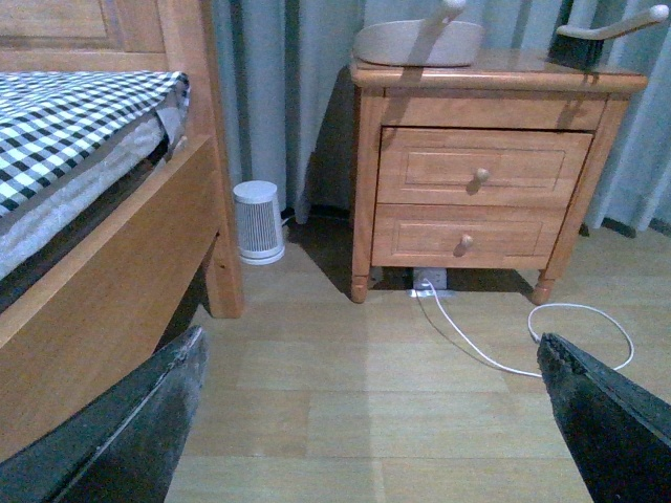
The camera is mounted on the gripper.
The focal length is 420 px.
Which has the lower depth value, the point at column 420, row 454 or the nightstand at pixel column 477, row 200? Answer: The point at column 420, row 454
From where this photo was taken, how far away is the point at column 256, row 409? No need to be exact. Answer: About 71 centimetres
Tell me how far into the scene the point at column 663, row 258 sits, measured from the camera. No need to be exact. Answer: About 111 centimetres
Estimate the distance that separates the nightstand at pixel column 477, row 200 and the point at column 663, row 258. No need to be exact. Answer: About 68 centimetres
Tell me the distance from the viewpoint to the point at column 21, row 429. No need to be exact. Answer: About 27 centimetres
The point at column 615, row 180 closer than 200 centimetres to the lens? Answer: Yes
